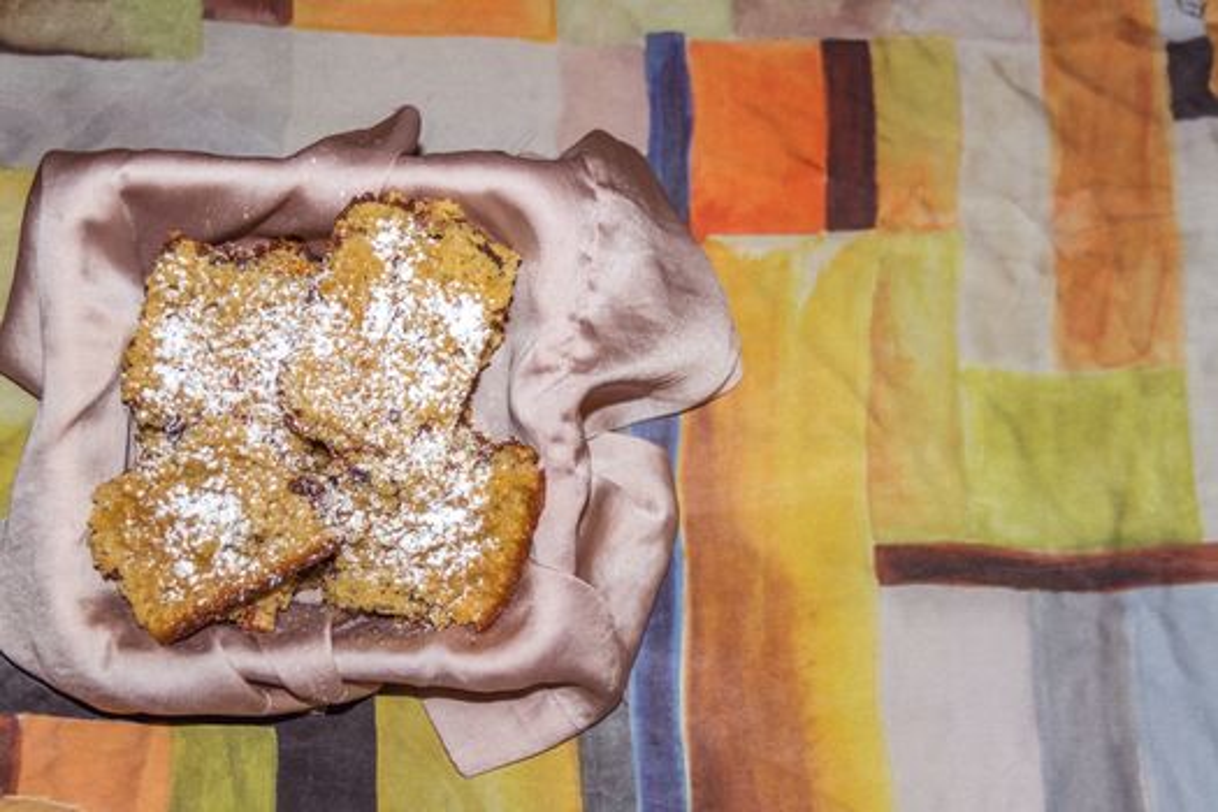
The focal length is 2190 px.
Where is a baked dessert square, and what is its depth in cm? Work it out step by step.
Position in the image: (203, 532)
Edge pixels: (96, 562), (312, 504)
Size in pixels = sqrt((312 - 96)^2 + (562 - 504)^2) = 224 px
Actual size: about 7.0 cm
Distance from the camera = focal length * actual size / size in pixels = 2190 * 7.0 / 224 = 68.4 cm
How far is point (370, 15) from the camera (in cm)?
79.3
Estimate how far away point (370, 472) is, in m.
0.687
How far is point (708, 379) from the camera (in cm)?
75.8
